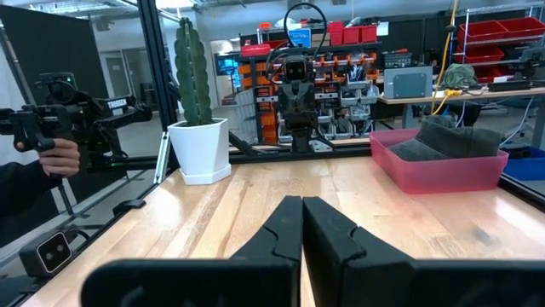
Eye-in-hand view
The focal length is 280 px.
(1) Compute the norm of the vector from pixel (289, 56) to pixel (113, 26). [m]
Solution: 4.72
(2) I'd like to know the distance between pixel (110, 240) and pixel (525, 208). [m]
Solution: 0.68
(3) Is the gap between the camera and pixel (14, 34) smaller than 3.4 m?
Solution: yep
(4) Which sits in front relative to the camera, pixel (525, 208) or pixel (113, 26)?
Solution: pixel (525, 208)
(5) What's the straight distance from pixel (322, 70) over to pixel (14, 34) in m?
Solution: 2.15
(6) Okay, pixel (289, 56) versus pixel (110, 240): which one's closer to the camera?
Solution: pixel (110, 240)
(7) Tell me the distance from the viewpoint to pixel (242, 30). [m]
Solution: 4.57
